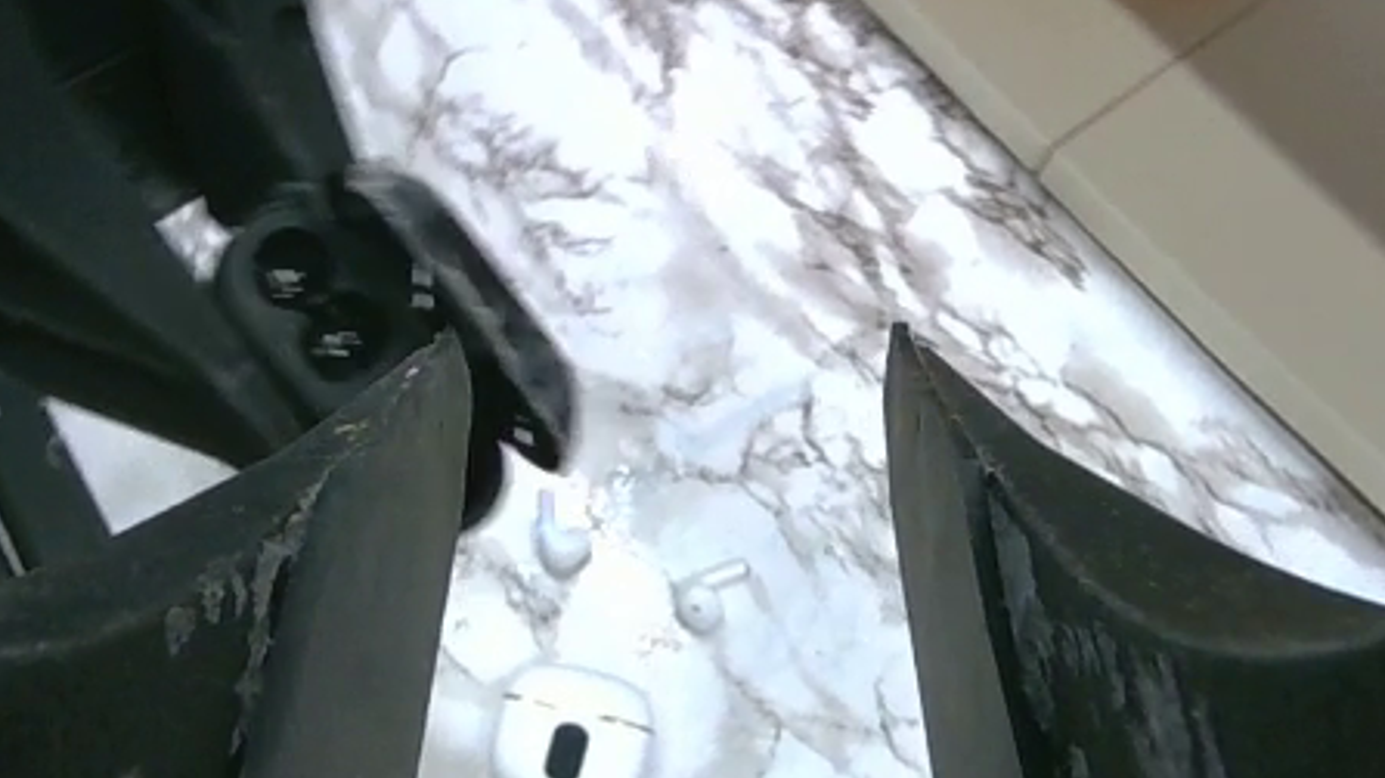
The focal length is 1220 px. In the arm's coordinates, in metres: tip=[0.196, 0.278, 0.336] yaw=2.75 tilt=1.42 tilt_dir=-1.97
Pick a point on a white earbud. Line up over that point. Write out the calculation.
White earbud: at (698, 596)
Spot straight below the gripper: (626, 740)
Offset right in the picture ≈ 0.025 m
Offset up in the picture ≈ 0.050 m
Picture right, in the arm's axes = (cos(yaw), sin(yaw)) = (cos(2.75), sin(2.75)) = (-0.924, 0.382)
Picture up, in the arm's axes = (-sin(yaw), cos(yaw)) = (-0.382, -0.924)
Move = offset right * picture right + offset up * picture up = 0.025 * (-0.924, 0.382) + 0.050 * (-0.382, -0.924) = (-0.042, -0.037) m
New position = tip + move = (0.196, 0.278) + (-0.042, -0.037) = (0.154, 0.241) m
Distance to move = sqrt((-0.042)^2 + (-0.037)^2) = 0.056 m
Already lined up (within 0.02 m)? 0.056 >= 0.02, so no
